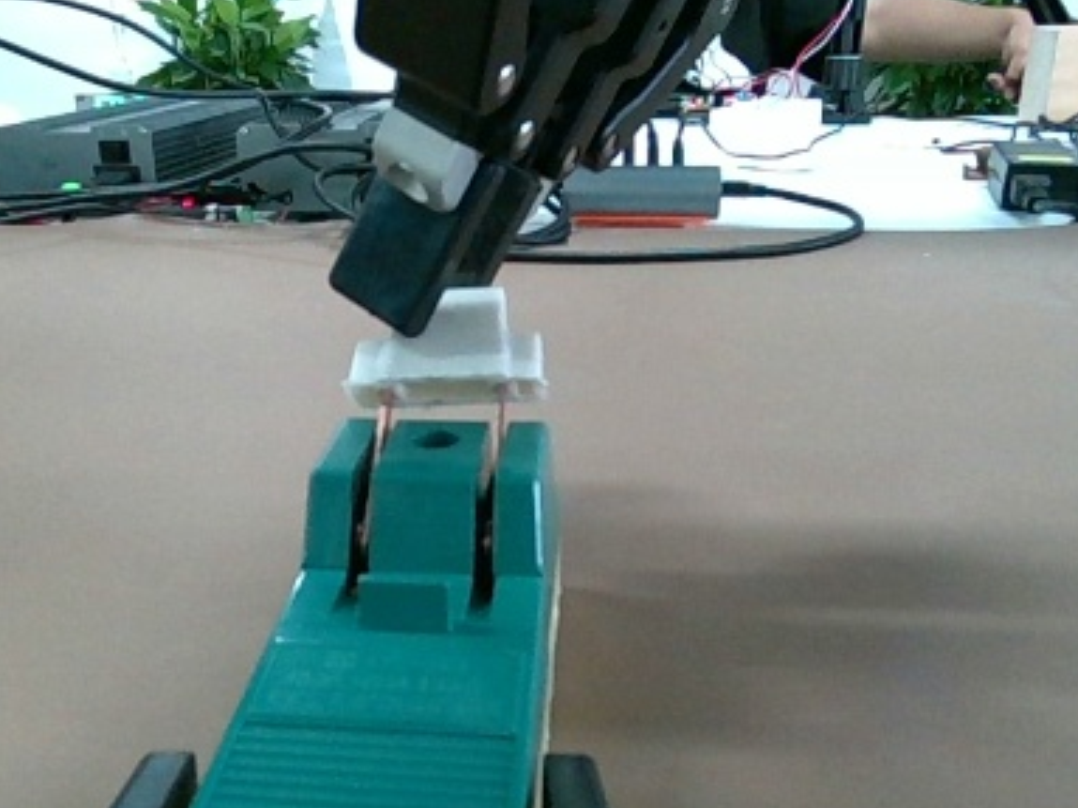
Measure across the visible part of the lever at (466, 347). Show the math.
True size ≈ 3.9 cm
Endpoints: (354, 351), (540, 345)
Apparent size = √((540 - 354)² + (351 - 345)²) = 186 px
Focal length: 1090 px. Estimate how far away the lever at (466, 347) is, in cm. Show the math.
Depth = focal length · true size / apparent size = 1090 · 3.9 / 186 = 22.9 cm
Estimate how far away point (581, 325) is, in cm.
44.5
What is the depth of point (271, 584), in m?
0.255
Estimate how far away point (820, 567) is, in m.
0.254
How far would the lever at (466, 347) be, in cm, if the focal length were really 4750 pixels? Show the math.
Depth = focal length · true size / apparent size = 4750 · 3.9 / 186 = 99.6 cm
